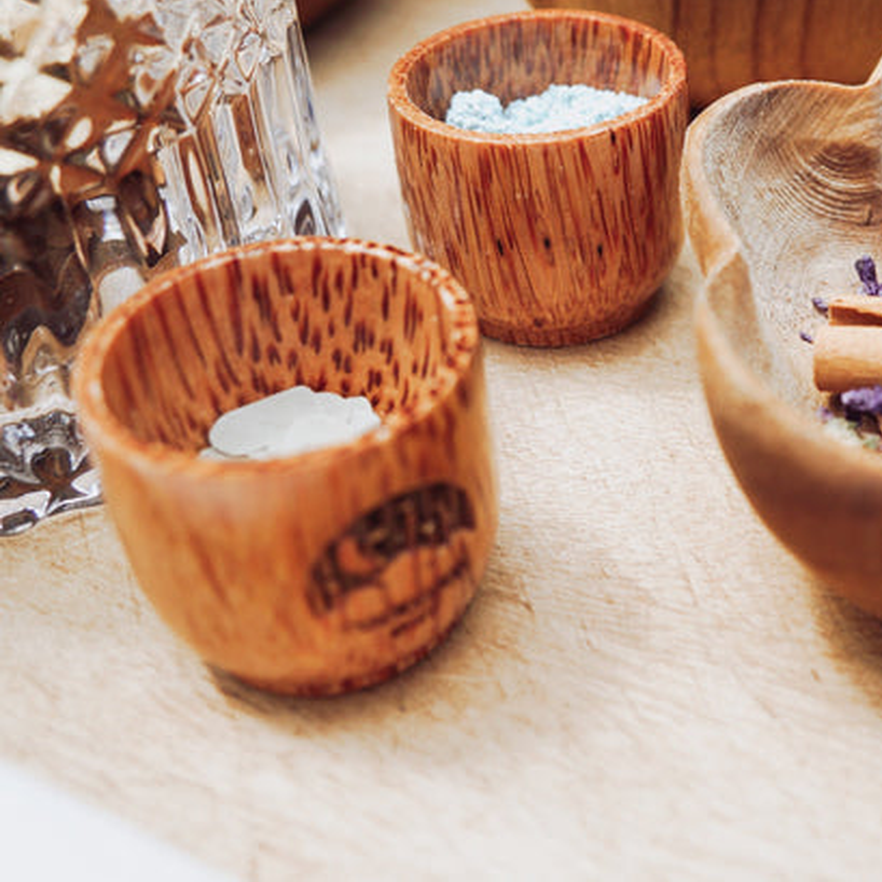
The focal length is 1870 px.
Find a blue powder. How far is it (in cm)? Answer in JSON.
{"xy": [540, 111], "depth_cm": 33.9}
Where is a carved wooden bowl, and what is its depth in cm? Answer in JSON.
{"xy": [307, 514], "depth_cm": 24.1}
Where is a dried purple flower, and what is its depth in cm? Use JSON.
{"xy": [880, 404], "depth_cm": 28.7}
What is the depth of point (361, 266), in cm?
28.0
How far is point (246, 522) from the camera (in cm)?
24.0
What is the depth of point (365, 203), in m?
0.389
